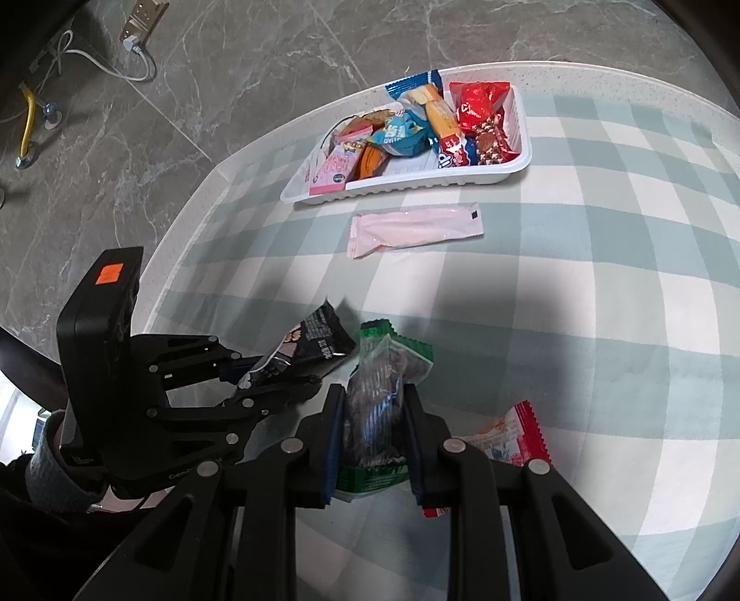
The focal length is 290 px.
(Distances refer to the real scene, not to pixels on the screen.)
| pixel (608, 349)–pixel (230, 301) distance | 0.357 metres |
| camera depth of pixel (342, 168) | 0.247 metres |
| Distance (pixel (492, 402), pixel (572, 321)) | 0.067 metres |
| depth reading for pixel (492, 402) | 0.139 metres |
